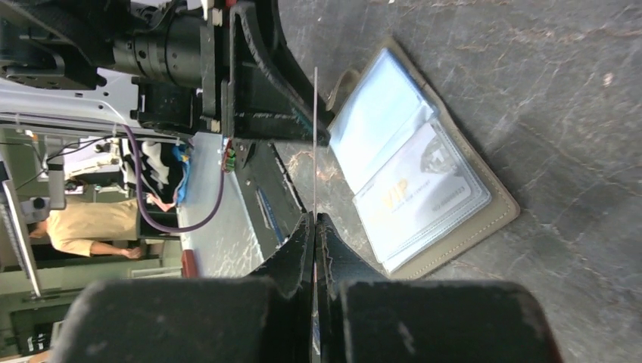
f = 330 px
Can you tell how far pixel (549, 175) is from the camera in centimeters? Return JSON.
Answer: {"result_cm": 15.6}
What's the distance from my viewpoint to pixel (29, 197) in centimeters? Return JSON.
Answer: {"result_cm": 74.8}
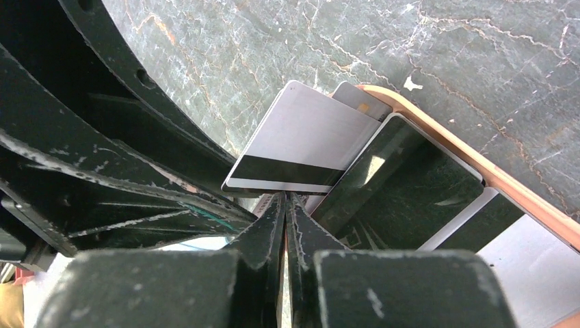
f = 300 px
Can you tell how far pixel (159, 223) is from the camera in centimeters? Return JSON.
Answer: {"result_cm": 13.7}
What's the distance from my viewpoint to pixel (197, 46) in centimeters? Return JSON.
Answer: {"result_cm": 30.5}
